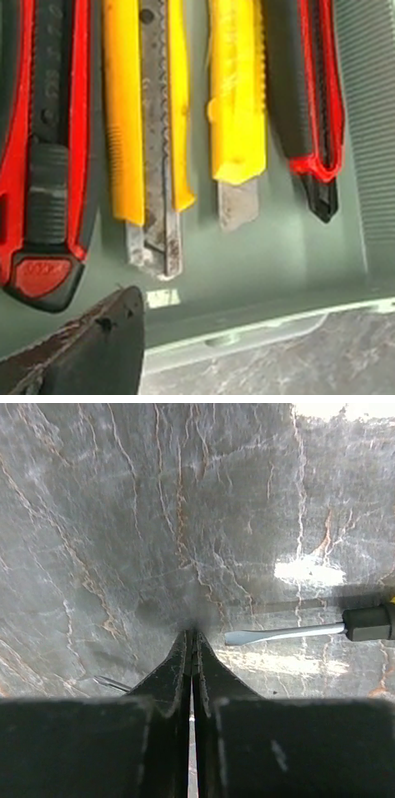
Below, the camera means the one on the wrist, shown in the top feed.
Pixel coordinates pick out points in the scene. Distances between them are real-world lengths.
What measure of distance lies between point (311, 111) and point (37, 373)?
0.642 feet

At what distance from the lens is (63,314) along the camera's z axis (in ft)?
0.83

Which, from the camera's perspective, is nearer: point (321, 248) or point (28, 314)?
point (28, 314)

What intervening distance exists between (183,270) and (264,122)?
0.213 feet

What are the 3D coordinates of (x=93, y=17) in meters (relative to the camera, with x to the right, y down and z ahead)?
(-0.035, -0.061, 0.256)

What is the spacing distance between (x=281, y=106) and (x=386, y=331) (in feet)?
1.03

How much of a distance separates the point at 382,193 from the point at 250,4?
93mm

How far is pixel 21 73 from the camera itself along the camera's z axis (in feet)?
0.81

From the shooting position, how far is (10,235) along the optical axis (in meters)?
0.24

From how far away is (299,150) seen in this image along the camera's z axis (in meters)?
0.28

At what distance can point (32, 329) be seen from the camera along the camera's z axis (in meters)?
0.25

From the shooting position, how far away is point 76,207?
0.809 ft

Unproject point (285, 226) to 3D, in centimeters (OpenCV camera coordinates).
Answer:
(3.6, 1.2, 29.4)

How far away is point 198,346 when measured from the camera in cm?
25.5

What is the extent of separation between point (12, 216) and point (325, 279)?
5.16 inches

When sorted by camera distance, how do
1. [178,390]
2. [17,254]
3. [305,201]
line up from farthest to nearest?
[178,390], [305,201], [17,254]

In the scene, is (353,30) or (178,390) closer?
(353,30)

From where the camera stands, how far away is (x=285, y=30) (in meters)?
0.28

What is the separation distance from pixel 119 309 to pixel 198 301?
0.468 feet

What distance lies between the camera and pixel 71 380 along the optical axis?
0.11 meters

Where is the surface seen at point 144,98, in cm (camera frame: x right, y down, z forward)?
(-1.8, -3.5, 26.1)

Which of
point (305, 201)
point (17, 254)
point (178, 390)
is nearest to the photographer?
point (17, 254)

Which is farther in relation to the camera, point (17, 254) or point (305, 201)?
point (305, 201)
